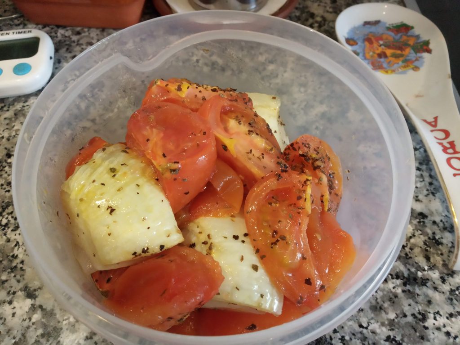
<question>Teleop here, how wide is the plastic container rim at (199,339) so I can set the jaws?</question>
<answer>It measures about 0.148 m.</answer>
<question>For this image, determine the depth of the plastic container rim at (199,339).</question>
<answer>I'd say 0.202 m.</answer>
